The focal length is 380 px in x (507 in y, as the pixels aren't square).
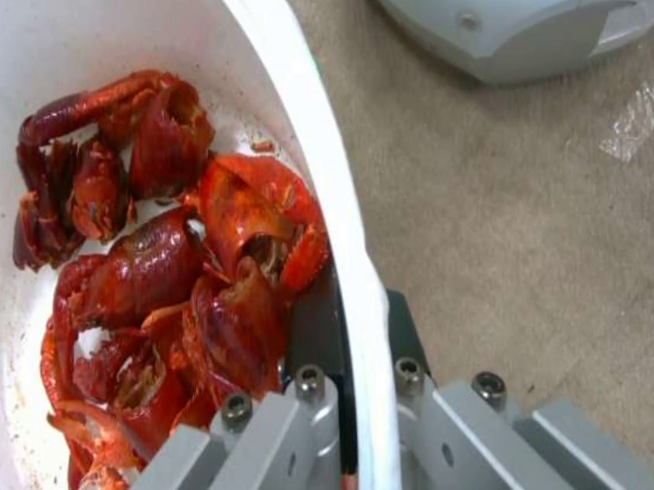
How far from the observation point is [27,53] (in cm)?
17.4

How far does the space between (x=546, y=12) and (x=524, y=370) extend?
40.8 cm

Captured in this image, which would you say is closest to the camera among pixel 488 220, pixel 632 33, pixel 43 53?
pixel 43 53

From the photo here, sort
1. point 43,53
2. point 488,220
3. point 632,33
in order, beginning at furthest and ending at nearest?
point 488,220
point 632,33
point 43,53

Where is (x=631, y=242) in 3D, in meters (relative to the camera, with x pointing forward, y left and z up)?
(0.593, -0.465, 0.003)

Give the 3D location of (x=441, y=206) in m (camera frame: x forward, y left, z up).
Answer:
(0.672, -0.201, 0.050)

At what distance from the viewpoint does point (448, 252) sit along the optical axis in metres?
0.67

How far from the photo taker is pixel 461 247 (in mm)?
662

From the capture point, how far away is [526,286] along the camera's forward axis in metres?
0.63

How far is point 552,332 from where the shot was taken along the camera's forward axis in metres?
0.62

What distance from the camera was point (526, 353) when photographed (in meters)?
0.63

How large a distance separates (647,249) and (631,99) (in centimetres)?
17.1

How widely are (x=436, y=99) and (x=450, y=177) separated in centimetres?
10.8

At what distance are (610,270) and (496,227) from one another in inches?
6.71

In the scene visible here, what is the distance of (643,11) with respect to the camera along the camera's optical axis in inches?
18.43

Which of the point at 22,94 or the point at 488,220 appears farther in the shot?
the point at 488,220

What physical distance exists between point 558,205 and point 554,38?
21.0 centimetres

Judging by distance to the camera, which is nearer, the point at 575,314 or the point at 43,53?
the point at 43,53

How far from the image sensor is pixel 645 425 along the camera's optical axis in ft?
1.95

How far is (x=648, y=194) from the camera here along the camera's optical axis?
1.922ft

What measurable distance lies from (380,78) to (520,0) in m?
0.28

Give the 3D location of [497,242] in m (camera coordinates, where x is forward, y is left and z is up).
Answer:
(0.645, -0.286, 0.003)

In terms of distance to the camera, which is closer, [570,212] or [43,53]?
[43,53]
